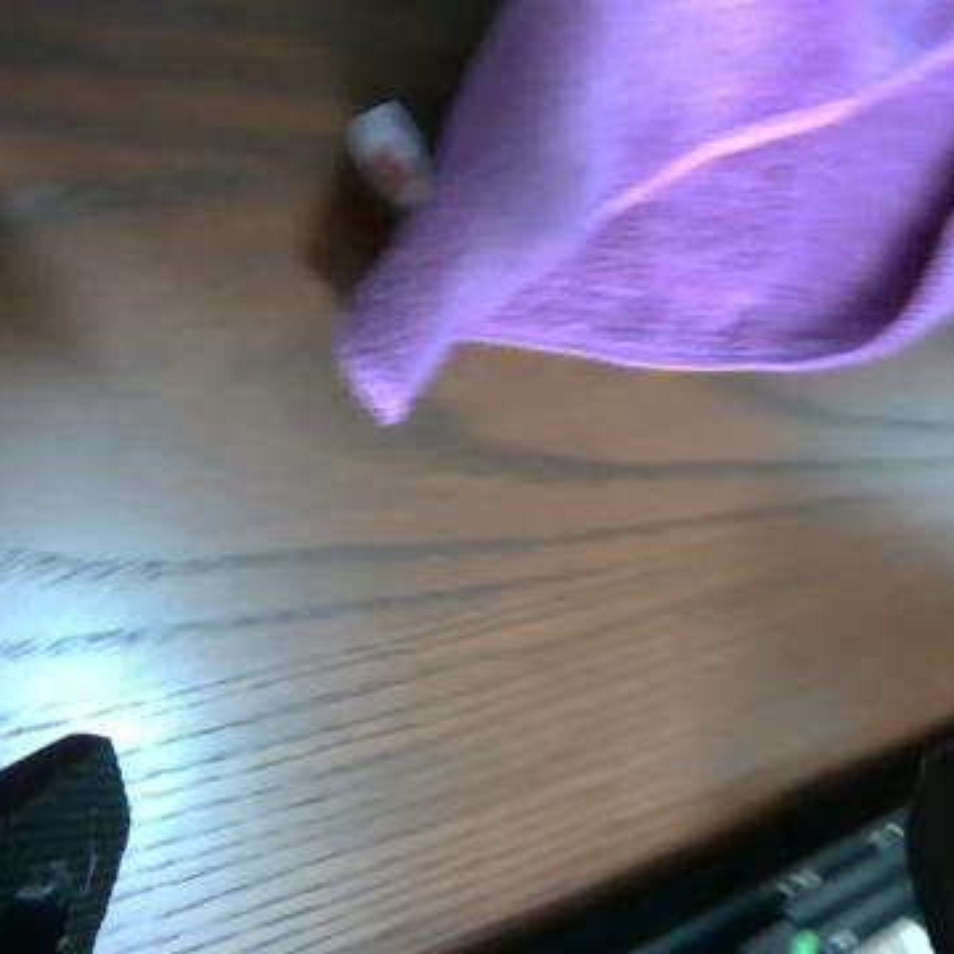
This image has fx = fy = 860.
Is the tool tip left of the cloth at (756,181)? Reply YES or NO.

YES

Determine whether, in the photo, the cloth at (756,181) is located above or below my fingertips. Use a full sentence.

The cloth at (756,181) appears above the fingertips in the photo.

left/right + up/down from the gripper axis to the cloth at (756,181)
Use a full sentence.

Aligning the claw with the cloth at (756,181) in the gripper frame takes 58 mm to the right and 47 mm up.

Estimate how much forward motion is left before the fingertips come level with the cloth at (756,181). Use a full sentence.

Measured along the approach axis, the fingertips are short of the cloth at (756,181) by 138 mm.

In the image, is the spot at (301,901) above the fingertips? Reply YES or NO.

NO.

